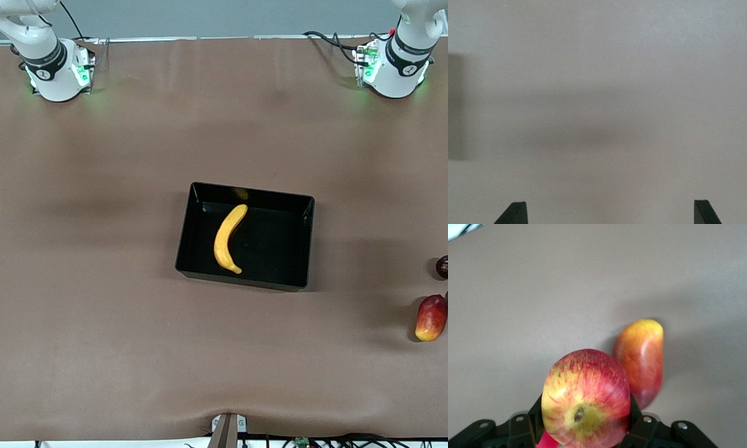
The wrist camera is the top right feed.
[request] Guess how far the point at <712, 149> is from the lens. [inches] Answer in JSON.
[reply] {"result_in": 24.4}
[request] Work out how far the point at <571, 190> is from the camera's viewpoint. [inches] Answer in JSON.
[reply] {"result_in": 27.4}
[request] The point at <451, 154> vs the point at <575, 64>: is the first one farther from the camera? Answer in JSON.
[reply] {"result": true}
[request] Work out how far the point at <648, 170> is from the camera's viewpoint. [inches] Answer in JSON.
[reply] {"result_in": 25.7}
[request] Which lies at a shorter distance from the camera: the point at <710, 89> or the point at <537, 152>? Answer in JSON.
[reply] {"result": "point at <710, 89>"}
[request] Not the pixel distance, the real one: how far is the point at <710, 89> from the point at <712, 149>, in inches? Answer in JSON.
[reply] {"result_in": 5.5}
